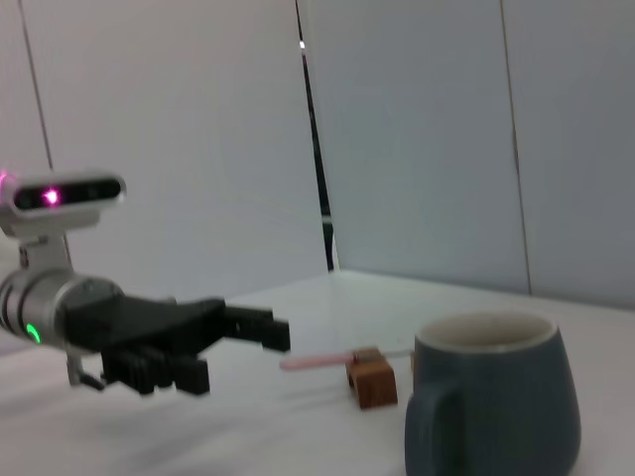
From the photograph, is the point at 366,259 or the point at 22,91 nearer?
the point at 22,91

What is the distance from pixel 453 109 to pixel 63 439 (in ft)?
1.89

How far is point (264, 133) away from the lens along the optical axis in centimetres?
96.6

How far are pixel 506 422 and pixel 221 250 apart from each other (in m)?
0.69

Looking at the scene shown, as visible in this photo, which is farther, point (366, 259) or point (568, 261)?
point (366, 259)

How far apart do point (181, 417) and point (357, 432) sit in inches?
5.93

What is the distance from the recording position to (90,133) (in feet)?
2.71

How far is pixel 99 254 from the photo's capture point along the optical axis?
845 millimetres

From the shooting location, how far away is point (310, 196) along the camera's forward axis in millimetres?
1024

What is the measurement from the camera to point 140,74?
0.85 m

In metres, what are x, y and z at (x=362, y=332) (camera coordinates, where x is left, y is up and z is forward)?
(-0.041, -0.098, 0.632)

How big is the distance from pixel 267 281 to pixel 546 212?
0.47m

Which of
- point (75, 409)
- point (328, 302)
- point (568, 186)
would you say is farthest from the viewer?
point (328, 302)

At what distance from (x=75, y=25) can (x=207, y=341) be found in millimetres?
577

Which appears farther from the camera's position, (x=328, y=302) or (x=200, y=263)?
(x=200, y=263)

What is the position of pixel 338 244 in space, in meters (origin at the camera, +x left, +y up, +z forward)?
(-0.026, -0.009, 1.069)

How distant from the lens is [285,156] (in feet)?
3.25

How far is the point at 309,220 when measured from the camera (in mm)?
1027

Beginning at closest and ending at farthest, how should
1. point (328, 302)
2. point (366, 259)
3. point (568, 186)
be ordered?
1. point (568, 186)
2. point (328, 302)
3. point (366, 259)

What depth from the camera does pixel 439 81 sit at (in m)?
0.79

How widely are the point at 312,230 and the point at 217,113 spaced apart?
253 millimetres

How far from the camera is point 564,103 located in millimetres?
645

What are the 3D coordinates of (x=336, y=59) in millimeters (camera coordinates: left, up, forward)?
(-20, 286, 953)
